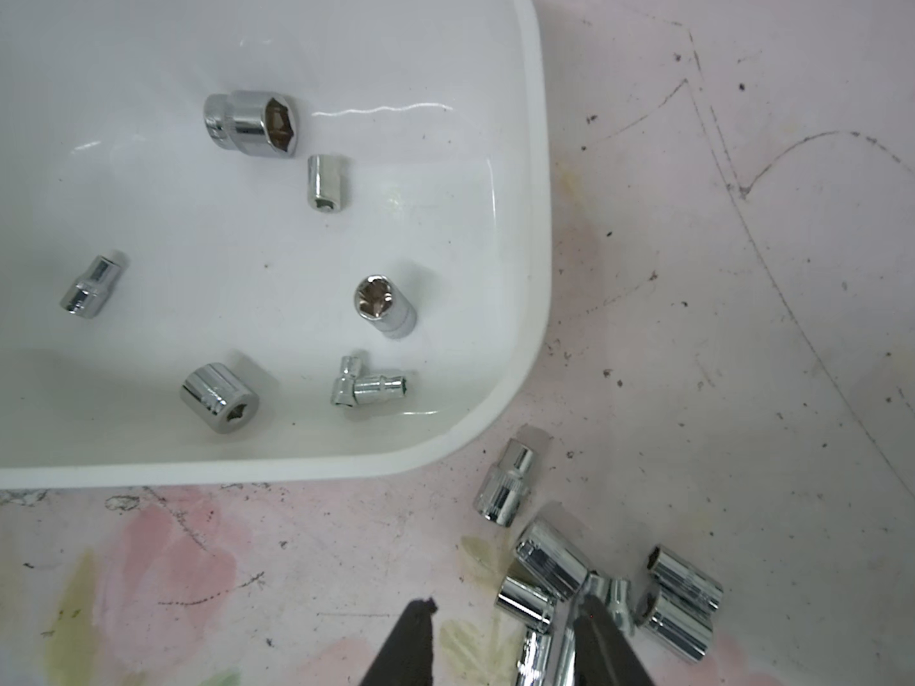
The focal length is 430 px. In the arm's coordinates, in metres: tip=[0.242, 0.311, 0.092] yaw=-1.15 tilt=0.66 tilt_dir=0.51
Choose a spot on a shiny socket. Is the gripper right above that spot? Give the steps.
Shiny socket: at (382, 305)
Where the gripper would land: (512, 560)
Error right in the image ≈ -0.049 m
Error up in the image ≈ 0.089 m
Image right, in the arm's axes = (cos(yaw), sin(yaw)) = (cos(-1.15), sin(-1.15)) = (0.408, -0.913)
Image up, in the arm's axes = (-sin(yaw), cos(yaw)) = (0.913, 0.408)
Move = error right × image right + error up × image up = -0.049 × (0.408, -0.913) + 0.089 × (0.913, 0.408) = (0.061, 0.081) m
New position = tip + move = (0.242, 0.311) + (0.061, 0.081) = (0.303, 0.392) m
Distance to move = √(0.061² + 0.081²) = 0.101 m
Lined up (within 0.02 m)? 0.101 ≥ 0.02, so no
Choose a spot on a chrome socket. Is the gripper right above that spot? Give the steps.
Chrome socket: at (224, 401)
Where the gripper would land: (512, 560)
Error right in the image ≈ -0.112 m
Error up in the image ≈ 0.055 m
Image right, in the arm's axes = (cos(yaw), sin(yaw)) = (cos(-1.15), sin(-1.15)) = (0.408, -0.913)
Image up, in the arm's axes = (-sin(yaw), cos(yaw)) = (0.913, 0.408)
Move = error right × image right + error up × image up = -0.112 × (0.408, -0.913) + 0.055 × (0.913, 0.408) = (0.005, 0.125) m
New position = tip + move = (0.242, 0.311) + (0.005, 0.125) = (0.247, 0.436) m
Distance to move = √(0.005² + 0.125²) = 0.125 m
Lined up (within 0.02 m)? 0.125 ≥ 0.02, so no
